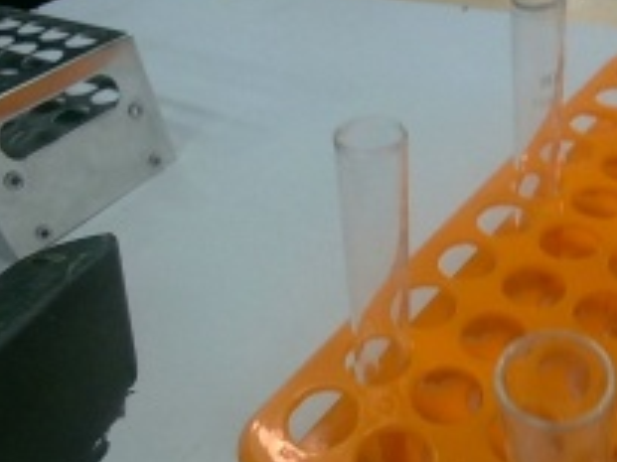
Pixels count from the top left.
Between point <156, 10> and point <460, 287>, the lens is nearest to point <460, 287>.
The distance from the camera to point <546, 76> is 181 mm.
Seen from the camera, point <332, 308> lies at a depth of 259 mm.
The distance between the camera and point <192, 156> comes out to 377 mm.
Taking depth into account, point <540, 81> and point <460, 287> are 64 mm apart.
The depth at point <540, 81> is 182 mm.
The z-distance from the camera to point <484, 105> is 360 mm.
